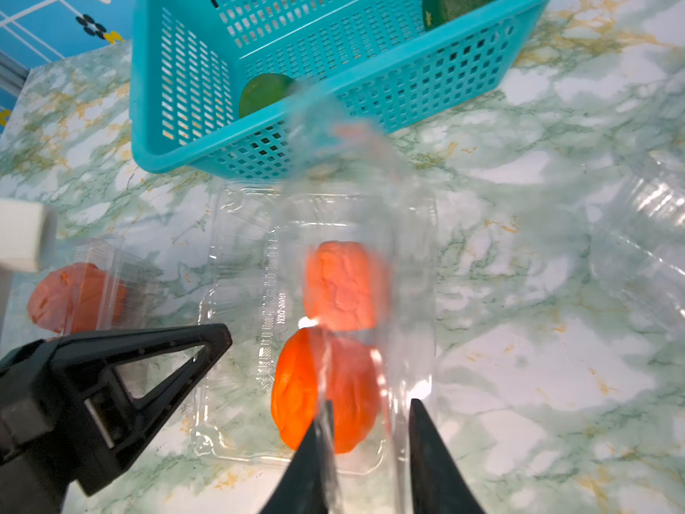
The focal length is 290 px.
1. How far from point (472, 257) is point (543, 65)?
1. 200 mm 2. 418 mm
1
2. How far is point (79, 398) from me, looking through this camera?
1. 149 mm 2. 267 mm 3. 478 mm 4. 83 mm
1
3. how far away is point (472, 257) from the camera in this shot
1. 143 mm 2. 239 mm
2
4. Pick the nearer of point (70, 120) and point (207, 229).
1. point (207, 229) 2. point (70, 120)
1
